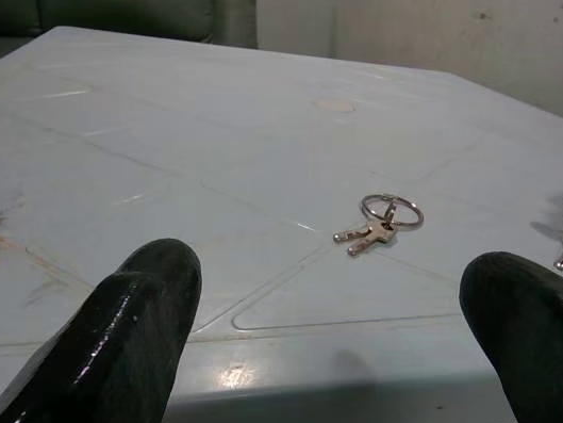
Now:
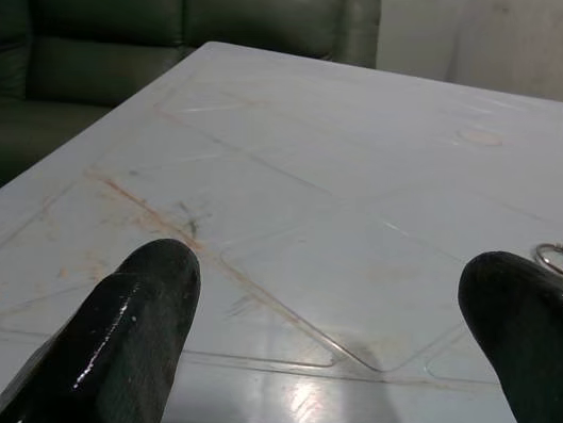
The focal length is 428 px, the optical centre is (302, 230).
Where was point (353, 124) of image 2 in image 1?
[208, 101]
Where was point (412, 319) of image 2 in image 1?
[227, 280]
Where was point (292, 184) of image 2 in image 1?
[125, 166]
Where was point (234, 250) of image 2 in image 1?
[44, 238]
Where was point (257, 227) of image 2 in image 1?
[75, 212]
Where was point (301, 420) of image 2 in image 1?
hidden
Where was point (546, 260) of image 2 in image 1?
[372, 211]
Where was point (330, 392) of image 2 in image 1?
hidden
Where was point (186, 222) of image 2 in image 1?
out of view
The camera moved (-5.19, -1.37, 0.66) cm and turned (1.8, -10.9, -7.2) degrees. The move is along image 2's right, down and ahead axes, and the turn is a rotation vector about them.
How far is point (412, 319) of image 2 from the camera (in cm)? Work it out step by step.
Match in image 1: (227, 280)
Lens distortion: small
Corrected for the turn = (227, 280) rotated by (-1.8, 10.9, 7.2) degrees = (302, 288)
Disparity in x = 302 - 412 = -110 px
Pixels from centre = 302 - 302 = 0 px
Depth = (focal length · move right - pixels from centre · move ahead) / disparity = (428 · (-5.19) - 0 · 0.66) / (-110) = (-2221.32 - 0) / (-110) = -2221.32 / (-110) = 20.2 cm
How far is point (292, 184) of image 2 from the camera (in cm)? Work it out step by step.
Match in image 1: (125, 166)
Lens distortion: small
Corrected for the turn = (125, 166) rotated by (-1.8, 10.9, 7.2) degrees = (223, 167)
Disparity in x = 223 - 292 = -69 px
Pixels from centre = 223 - 302 = -79 px
Depth = (focal length · move right - pixels from centre · move ahead) / disparity = (428 · (-5.19) - (-79) · 0.66) / (-69) = (-2221.32 - (-52.14)) / (-69) = -2169.18 / (-69) = 31.4 cm
